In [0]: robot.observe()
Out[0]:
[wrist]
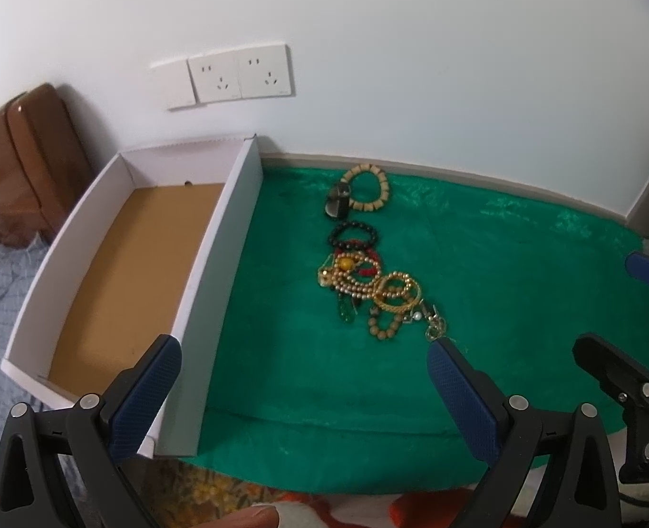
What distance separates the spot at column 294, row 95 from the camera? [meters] around 0.424 m
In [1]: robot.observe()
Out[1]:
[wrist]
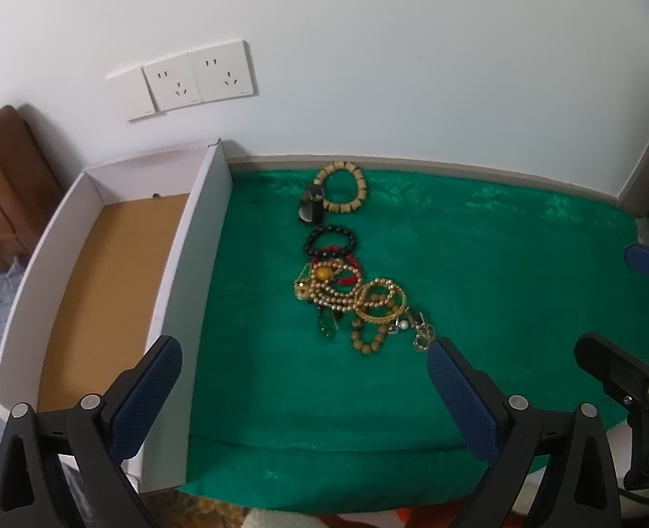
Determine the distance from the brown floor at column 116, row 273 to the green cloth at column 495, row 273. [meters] around 0.615 m
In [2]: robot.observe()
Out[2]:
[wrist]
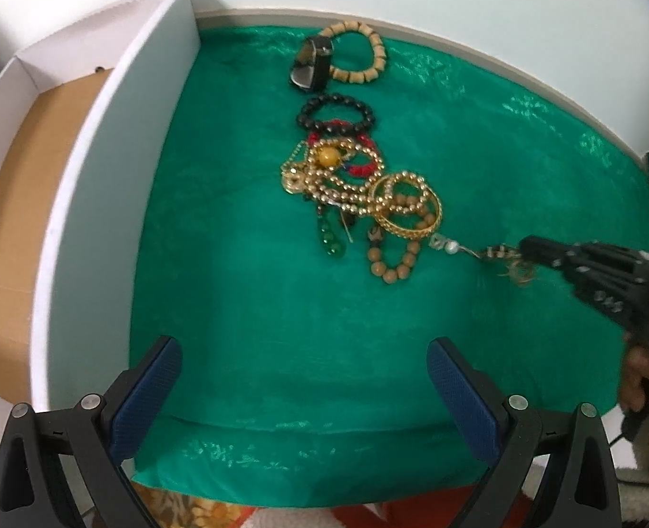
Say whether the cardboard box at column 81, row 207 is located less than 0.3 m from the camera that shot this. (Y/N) Y
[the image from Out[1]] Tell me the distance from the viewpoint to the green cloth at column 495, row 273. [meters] around 0.404 m
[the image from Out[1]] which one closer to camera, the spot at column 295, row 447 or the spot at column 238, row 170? the spot at column 295, row 447
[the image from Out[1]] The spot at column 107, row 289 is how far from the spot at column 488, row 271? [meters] around 0.608 m
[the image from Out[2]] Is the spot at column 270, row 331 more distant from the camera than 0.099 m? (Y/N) Y
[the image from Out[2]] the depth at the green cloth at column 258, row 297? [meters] around 0.220 m
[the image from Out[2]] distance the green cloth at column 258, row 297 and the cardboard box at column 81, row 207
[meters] around 0.144 m
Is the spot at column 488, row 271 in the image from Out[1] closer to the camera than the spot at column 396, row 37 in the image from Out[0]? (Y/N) N
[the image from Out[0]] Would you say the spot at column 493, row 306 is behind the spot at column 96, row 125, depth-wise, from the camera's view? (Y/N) N
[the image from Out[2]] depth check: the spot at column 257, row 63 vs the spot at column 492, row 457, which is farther the spot at column 257, row 63
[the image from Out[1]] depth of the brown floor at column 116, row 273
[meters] around 0.400 m
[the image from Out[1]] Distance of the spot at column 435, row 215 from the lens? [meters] around 0.465 m
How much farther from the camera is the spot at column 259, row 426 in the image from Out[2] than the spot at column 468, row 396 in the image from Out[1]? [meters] 0.117 m
